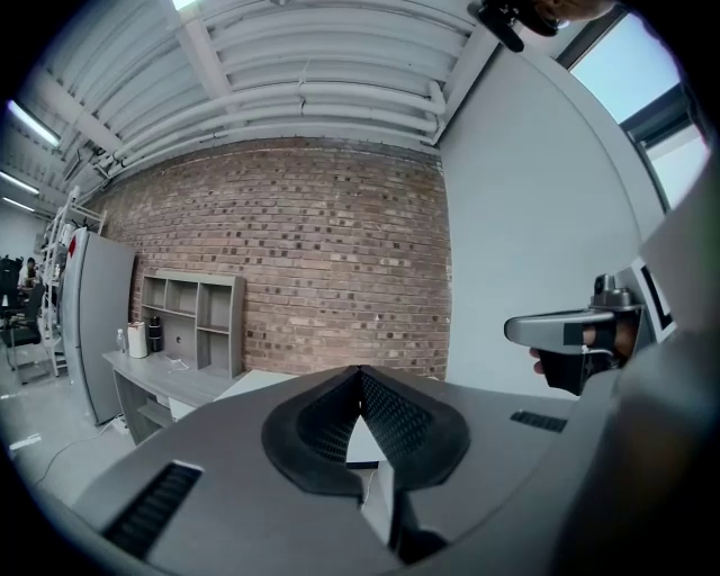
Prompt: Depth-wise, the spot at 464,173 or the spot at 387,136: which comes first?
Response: the spot at 464,173

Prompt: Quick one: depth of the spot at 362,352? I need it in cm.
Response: The camera is 101.5 cm from the spot at 362,352.

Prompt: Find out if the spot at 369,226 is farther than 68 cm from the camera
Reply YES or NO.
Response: YES

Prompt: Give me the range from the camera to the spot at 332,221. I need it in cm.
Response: I'd estimate 106.9 cm.

